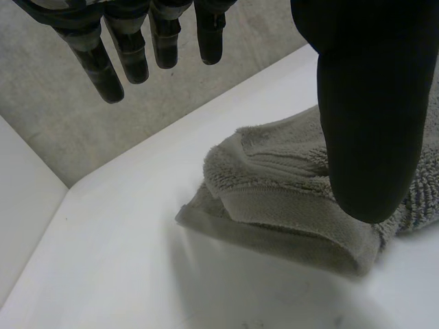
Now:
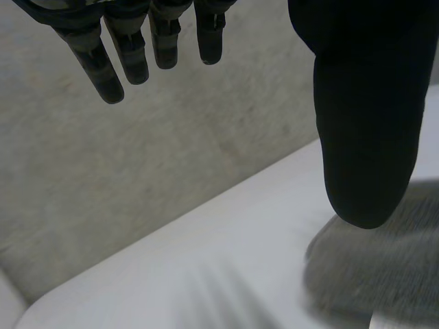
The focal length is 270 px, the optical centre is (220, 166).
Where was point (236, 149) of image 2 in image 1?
hidden
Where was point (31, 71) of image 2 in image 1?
out of view
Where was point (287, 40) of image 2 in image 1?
out of view
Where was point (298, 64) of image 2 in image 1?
out of view
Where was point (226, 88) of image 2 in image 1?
out of view
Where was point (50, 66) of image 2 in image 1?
out of view
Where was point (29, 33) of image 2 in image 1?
out of view
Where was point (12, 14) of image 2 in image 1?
out of view
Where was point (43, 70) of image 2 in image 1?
out of view
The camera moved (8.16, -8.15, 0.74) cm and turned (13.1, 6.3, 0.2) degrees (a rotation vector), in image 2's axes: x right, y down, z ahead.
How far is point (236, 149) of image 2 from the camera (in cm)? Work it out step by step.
Match in image 1: hidden, so can't triangulate
Depth ≈ 89.4 cm
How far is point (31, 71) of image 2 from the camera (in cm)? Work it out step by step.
Match in image 1: out of view, so can't triangulate
Depth ≈ 68.0 cm
